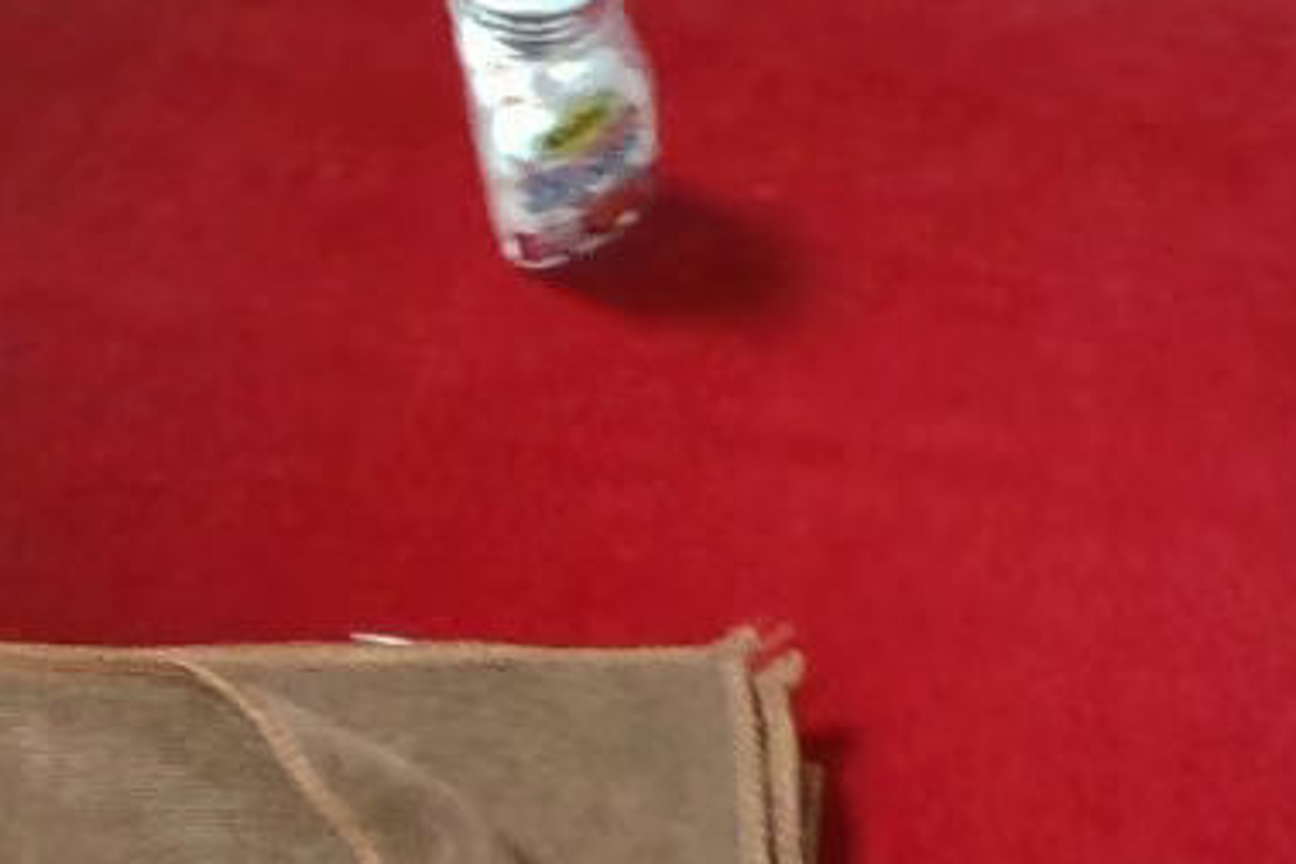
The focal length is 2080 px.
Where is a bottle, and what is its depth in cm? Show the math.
Pixel: (560, 94)
Edges: (469, 94), (644, 62)
Apparent span = sqrt((644 - 469)^2 + (94 - 62)^2) = 178 px
Real span: about 3.9 cm
Depth = focal length * real span / apparent span = 2080 * 3.9 / 178 = 45.6 cm
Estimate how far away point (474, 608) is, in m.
0.452
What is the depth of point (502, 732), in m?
0.420
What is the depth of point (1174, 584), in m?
0.473
